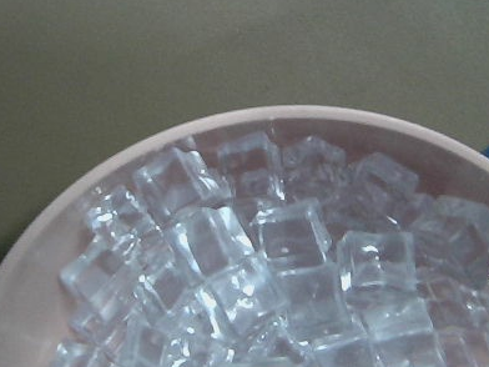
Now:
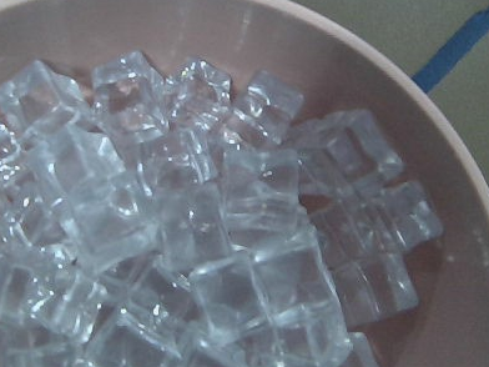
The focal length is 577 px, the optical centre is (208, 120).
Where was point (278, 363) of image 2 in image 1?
out of view
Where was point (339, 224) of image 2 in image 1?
[448, 295]
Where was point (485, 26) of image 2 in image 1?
out of view
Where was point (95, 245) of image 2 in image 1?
[226, 314]
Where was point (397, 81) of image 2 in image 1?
out of view
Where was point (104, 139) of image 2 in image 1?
[230, 213]
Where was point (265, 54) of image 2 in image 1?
[391, 148]
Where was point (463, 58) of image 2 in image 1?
out of view
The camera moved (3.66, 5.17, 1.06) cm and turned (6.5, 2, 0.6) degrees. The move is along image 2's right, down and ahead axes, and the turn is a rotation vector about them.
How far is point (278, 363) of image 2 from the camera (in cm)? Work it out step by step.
Same point in image 1: out of view, so can't triangulate
Depth by eye: about 18.9 cm
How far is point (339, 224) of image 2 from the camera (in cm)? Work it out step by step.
Same point in image 1: (448, 295)
Lens distortion: small
Without the rotation = (448, 295) rotated by (-6.5, -2, -0.6) degrees = (436, 364)
Shift in y = 364 - 224 = 140 px
Pixels from centre = 364 - 120 = 244 px
Depth = (focal length * move down - pixels from centre * move ahead) / shift = (577 * 5.17 - 244 * 1.06) / 140 = (2983.09 - 258.64) / 140 = 2724.45 / 140 = 19.5 cm
